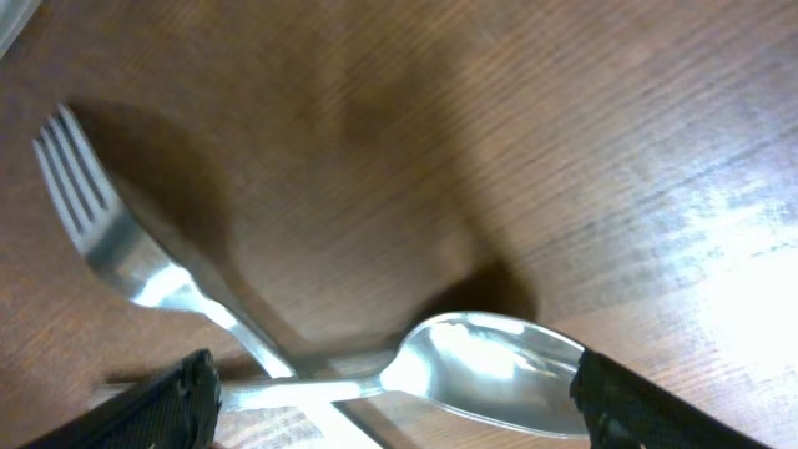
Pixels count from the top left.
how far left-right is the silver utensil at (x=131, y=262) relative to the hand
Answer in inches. left 3.0in
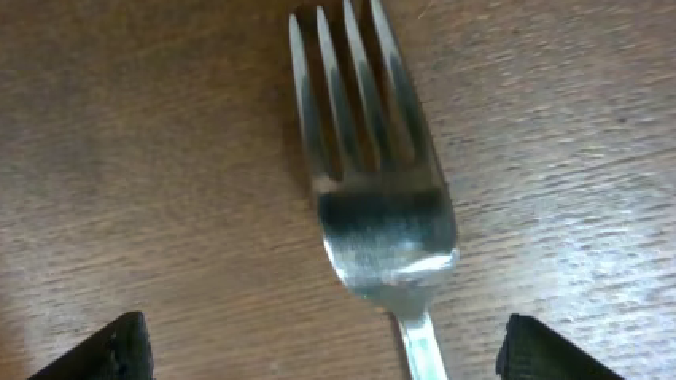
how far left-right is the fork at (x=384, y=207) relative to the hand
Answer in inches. right 0.5in
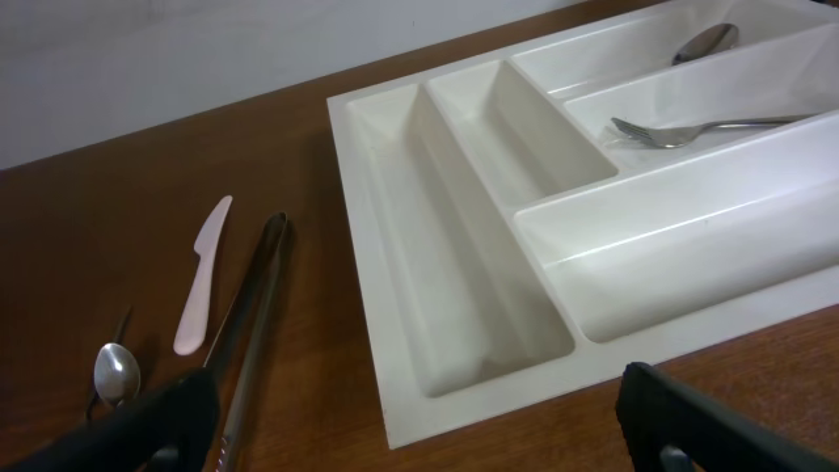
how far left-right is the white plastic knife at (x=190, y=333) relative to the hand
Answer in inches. left 6.3in
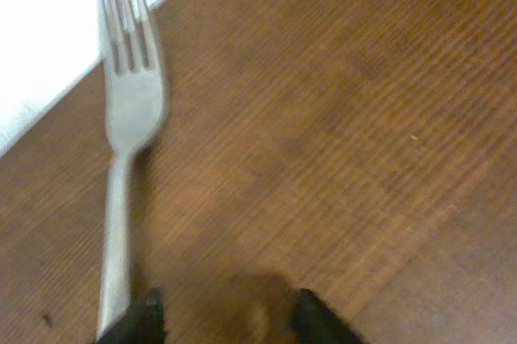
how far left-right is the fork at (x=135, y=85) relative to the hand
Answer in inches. left 1.5in
